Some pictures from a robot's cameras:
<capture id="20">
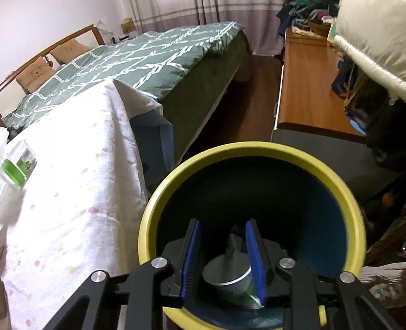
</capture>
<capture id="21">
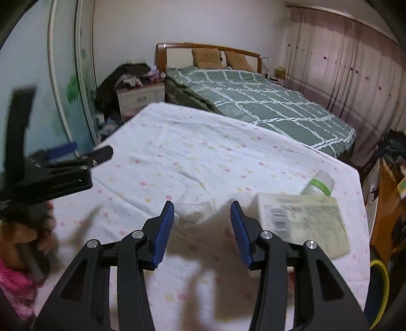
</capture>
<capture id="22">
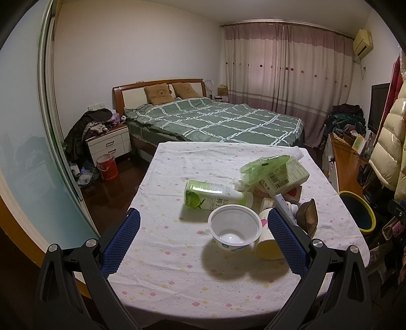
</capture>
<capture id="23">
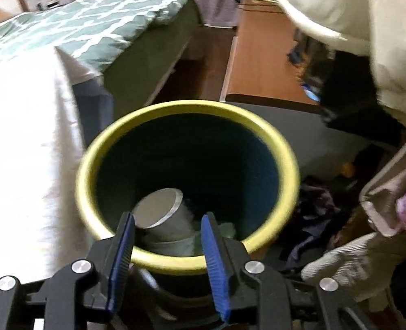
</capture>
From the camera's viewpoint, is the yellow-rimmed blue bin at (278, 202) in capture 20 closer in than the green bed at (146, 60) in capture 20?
Yes
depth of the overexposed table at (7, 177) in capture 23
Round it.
Roughly 18 cm.
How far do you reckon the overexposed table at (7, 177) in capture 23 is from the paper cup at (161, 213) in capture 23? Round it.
That's roughly 22 cm.
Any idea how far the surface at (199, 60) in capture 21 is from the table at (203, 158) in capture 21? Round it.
Around 210 cm, point to point.
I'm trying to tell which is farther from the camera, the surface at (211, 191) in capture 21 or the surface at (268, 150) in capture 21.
Probably the surface at (268, 150) in capture 21.
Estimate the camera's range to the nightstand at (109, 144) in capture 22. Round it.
That's 168 cm.
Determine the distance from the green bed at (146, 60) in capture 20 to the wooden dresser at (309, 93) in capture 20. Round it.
My estimate is 90 cm.
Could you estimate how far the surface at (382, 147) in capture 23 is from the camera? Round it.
Estimated at 45 cm.
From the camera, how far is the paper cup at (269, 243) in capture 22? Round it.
It's 21 cm away.
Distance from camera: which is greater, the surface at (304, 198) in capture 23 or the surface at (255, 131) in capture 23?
The surface at (304, 198) in capture 23 is further.
